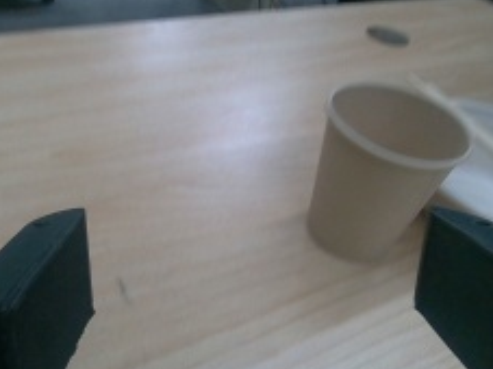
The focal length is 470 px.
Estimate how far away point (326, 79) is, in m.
0.432
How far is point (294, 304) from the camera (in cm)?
25.2
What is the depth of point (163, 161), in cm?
32.1
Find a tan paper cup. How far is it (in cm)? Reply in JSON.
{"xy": [383, 168], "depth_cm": 21.5}
